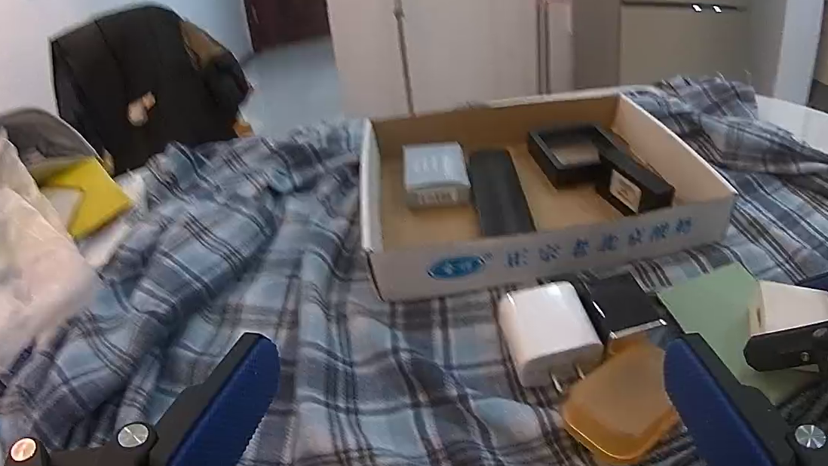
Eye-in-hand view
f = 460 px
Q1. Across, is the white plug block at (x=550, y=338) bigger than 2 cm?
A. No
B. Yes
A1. B.

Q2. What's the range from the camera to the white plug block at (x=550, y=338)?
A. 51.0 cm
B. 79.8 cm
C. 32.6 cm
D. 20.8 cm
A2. D.

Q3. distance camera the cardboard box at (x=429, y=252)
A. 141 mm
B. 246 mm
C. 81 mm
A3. B.

